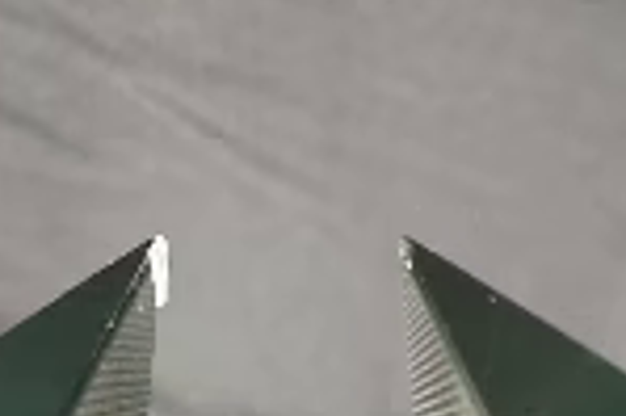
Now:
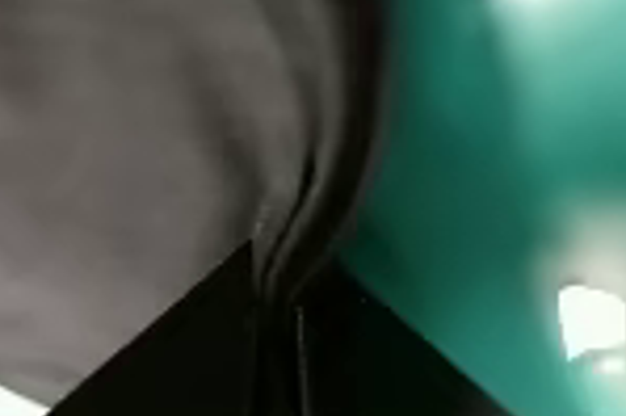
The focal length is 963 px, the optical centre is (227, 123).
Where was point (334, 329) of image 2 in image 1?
on the gripper
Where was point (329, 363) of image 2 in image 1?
on the gripper
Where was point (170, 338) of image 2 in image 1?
on the gripper
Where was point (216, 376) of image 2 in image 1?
on the gripper
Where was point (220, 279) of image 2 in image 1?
on the gripper
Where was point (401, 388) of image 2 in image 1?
on the gripper
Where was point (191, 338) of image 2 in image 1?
on the gripper
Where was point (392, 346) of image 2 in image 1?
on the gripper
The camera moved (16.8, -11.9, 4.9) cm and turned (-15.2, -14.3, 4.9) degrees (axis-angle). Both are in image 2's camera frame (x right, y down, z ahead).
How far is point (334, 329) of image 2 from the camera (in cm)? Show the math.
In image 1: it moves with the camera, so can't triangulate
Estimated depth: about 12.6 cm
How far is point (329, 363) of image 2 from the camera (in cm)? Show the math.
In image 1: it moves with the camera, so can't triangulate
Estimated depth: about 11.8 cm
